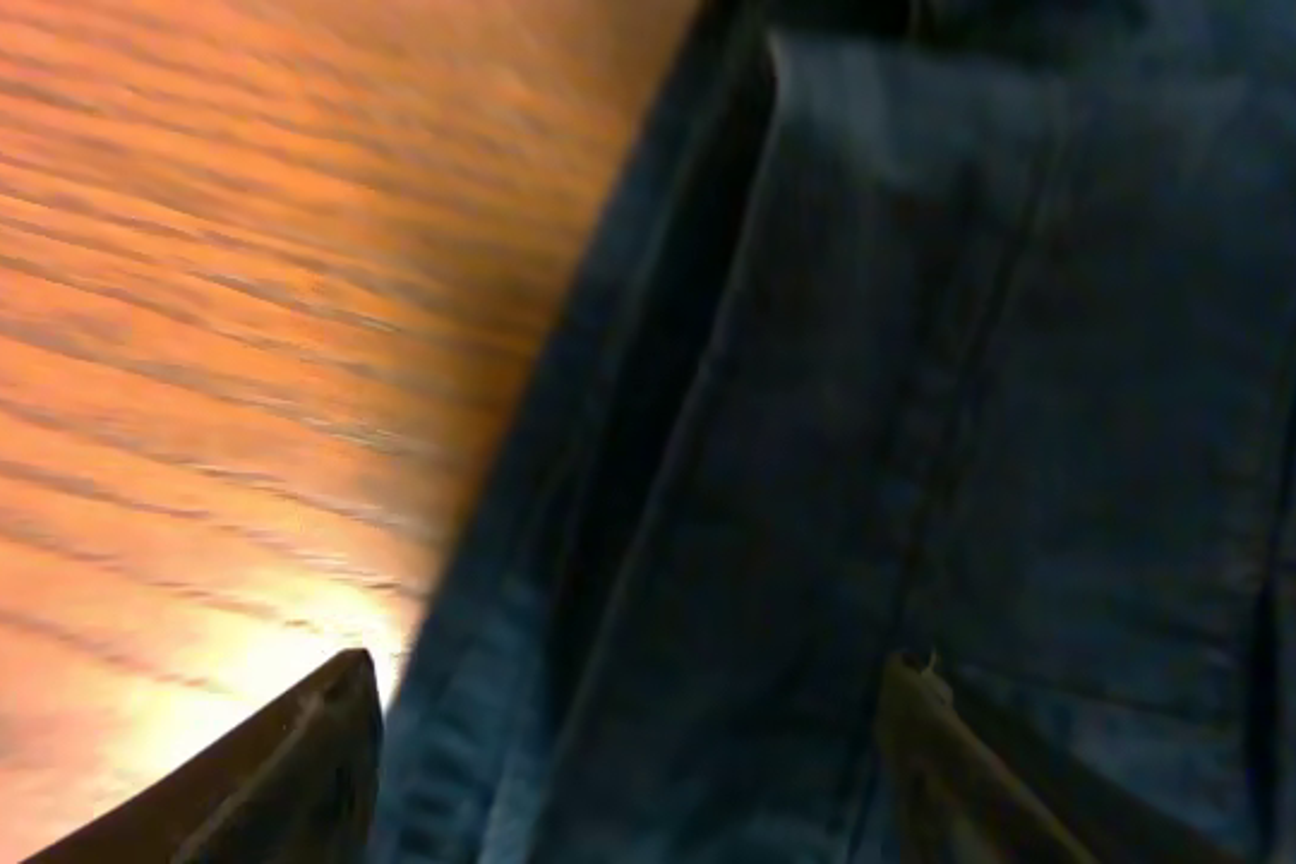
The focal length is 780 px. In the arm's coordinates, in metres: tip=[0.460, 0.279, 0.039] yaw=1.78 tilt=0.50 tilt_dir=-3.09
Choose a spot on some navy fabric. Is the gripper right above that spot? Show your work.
Navy fabric: pixel (980, 423)
Going straight down, the gripper lands at: (600, 636)
Error right in the picture ≈ 0.072 m
Error up in the picture ≈ 0.040 m
Picture right, in the arm's axes = (cos(yaw), sin(yaw)) = (cos(1.78), sin(1.78)) = (-0.208, 0.978)
Picture up, in the arm's axes = (-sin(yaw), cos(yaw)) = (-0.978, -0.208)
Move = error right × picture right + error up × picture up = 0.072 × (-0.208, 0.978) + 0.040 × (-0.978, -0.208) = (-0.054, 0.062) m
Target = tip + move = (0.460, 0.279) + (-0.054, 0.062) = (0.406, 0.341) m
Length of the move = √((-0.054)² + 0.062²) = 0.082 m
Lined up (within 0.02 m)? 0.082 ≥ 0.02, so no
